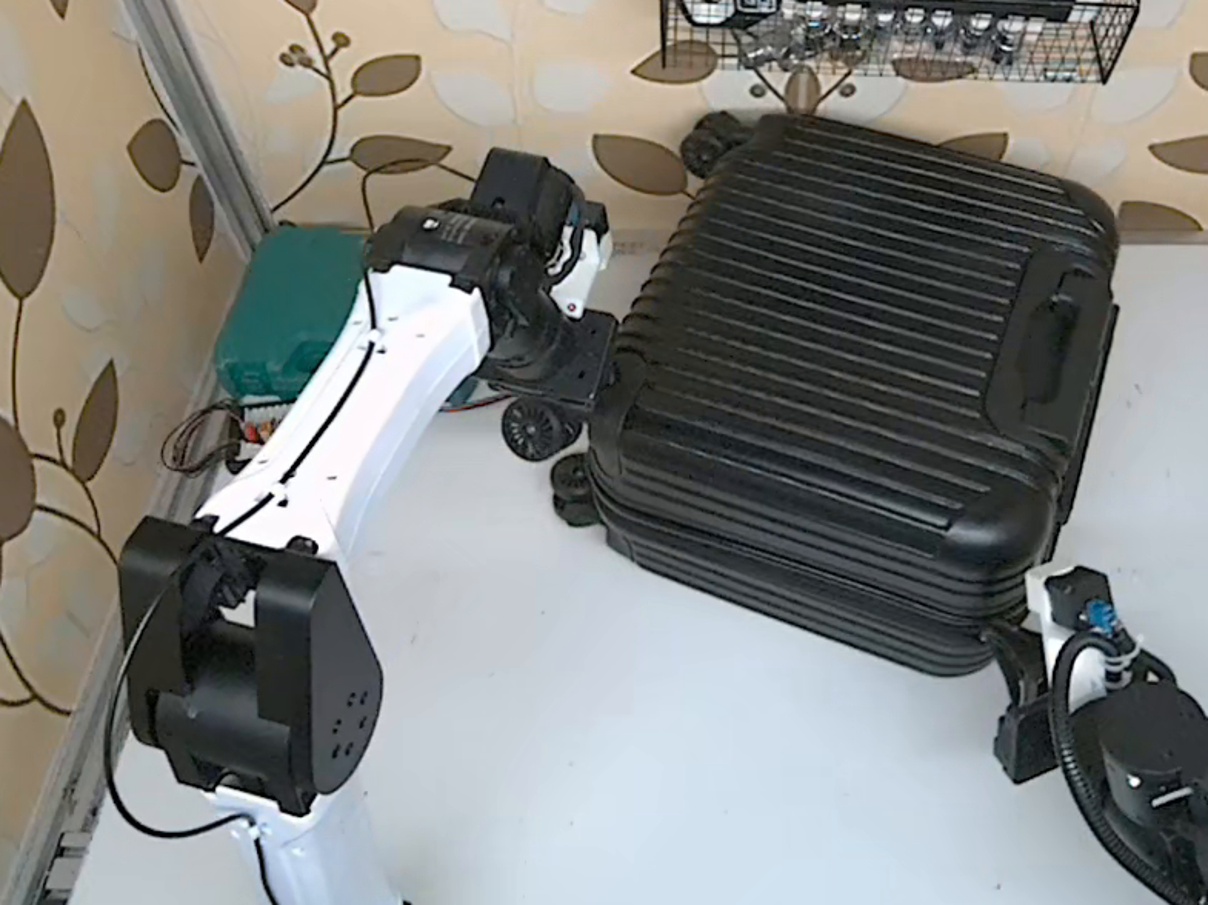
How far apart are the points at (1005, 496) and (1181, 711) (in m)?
0.209
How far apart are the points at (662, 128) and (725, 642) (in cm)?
51.8
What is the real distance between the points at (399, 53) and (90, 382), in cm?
41.1
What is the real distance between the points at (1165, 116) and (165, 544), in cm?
100.1
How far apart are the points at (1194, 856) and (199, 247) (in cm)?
105.6
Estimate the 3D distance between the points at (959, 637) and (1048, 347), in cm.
24.1
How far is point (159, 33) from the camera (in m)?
1.047
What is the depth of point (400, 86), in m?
1.129
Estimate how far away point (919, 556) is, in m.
0.781
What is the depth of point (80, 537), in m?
0.967
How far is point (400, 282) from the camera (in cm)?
60.1
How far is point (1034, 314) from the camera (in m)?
0.897
